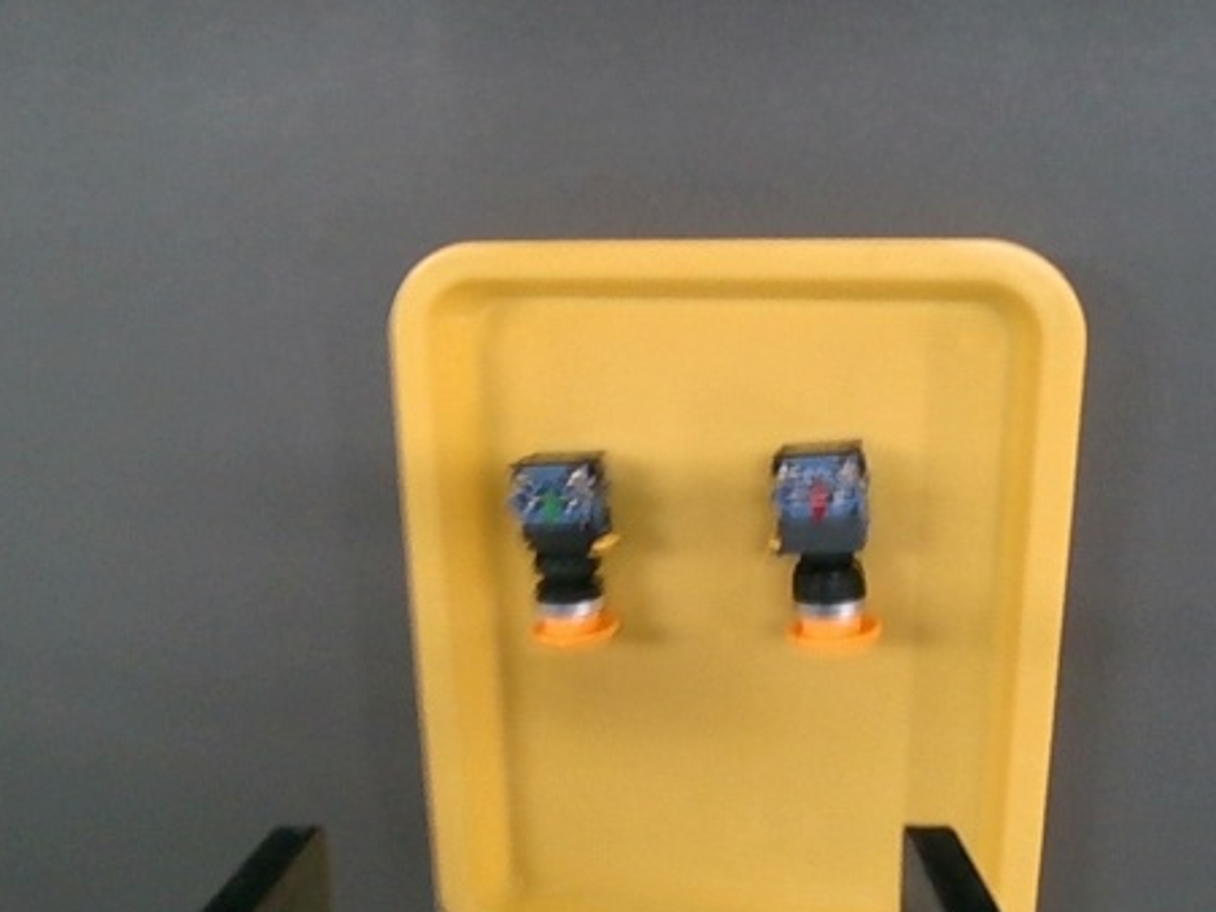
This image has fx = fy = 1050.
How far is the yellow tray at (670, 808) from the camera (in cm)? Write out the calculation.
Physical size ~ 26.7 cm
Opposite edges: (416, 638), (1058, 638)
Apparent size = 1058 - 416 = 642 px
Depth = focal length * physical size / apparent size = 1050 * 26.7 / 642 = 43.7 cm
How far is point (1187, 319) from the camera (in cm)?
37.9
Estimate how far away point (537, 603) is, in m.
0.440
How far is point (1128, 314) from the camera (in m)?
0.384
